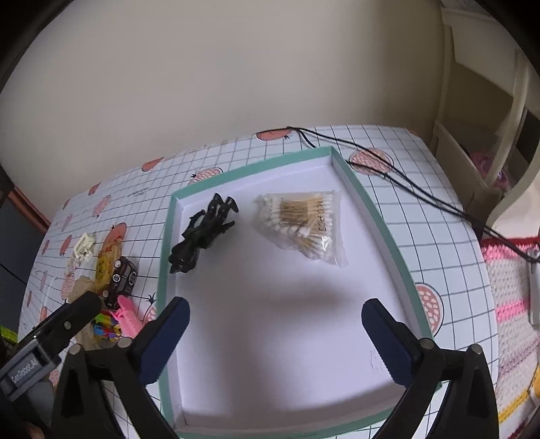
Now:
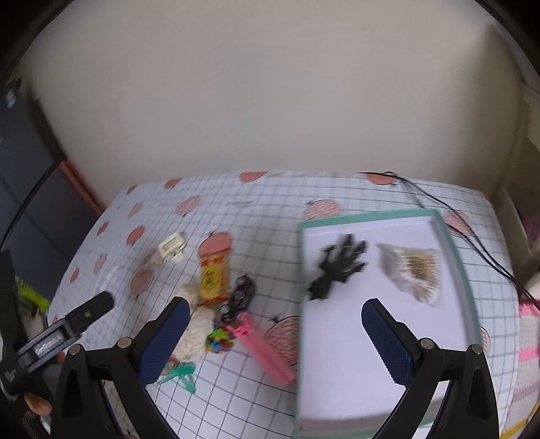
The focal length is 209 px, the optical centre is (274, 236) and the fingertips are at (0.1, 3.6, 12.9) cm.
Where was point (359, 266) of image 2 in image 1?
[225, 226]
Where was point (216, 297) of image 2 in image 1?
[104, 284]
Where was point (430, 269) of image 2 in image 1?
[317, 214]
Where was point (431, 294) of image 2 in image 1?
[319, 245]
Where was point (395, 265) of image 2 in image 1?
[264, 216]
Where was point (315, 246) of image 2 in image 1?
[188, 214]
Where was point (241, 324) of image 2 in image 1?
[119, 307]
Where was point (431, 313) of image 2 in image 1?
[330, 272]
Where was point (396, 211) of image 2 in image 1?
[278, 158]
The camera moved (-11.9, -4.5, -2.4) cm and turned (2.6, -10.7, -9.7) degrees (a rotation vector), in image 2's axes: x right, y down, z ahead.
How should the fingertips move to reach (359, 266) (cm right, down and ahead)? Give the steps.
Same point in image 1: (225, 226)
Lens distortion: too large to triangulate
Estimated depth ≈ 25.0 cm
Right of the camera ≈ 10.9 cm
Down from the camera ≈ 3.7 cm
From the fingertips = (right, down, depth) - fingertips = (10.9, 3.7, 25.0) - (0.1, 3.6, 12.9) = (10.8, 0.1, 12.1) cm
Between the fingers? no
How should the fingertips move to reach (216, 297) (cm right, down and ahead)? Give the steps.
Same point in image 1: (104, 284)
Lens distortion: too large to triangulate
Estimated depth ≈ 27.6 cm
Right of the camera ≈ -8.0 cm
Down from the camera ≈ 8.4 cm
From the fingertips = (right, down, depth) - fingertips = (-8.0, 8.4, 27.6) - (0.1, 3.6, 12.9) = (-8.1, 4.8, 14.7) cm
Between the fingers? no
